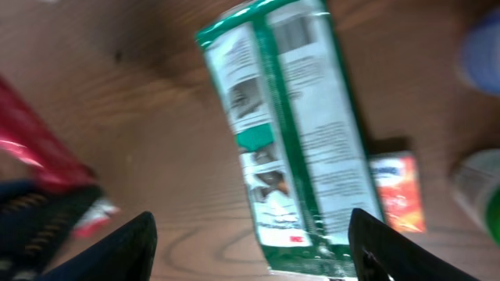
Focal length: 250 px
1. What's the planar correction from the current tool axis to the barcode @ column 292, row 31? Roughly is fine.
right by 0.04 meters / up by 0.06 meters
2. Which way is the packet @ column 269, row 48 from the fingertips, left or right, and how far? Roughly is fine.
right by 0.02 meters
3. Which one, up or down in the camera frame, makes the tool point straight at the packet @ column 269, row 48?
up
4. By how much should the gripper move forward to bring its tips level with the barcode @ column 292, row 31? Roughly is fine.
approx. 0.19 meters
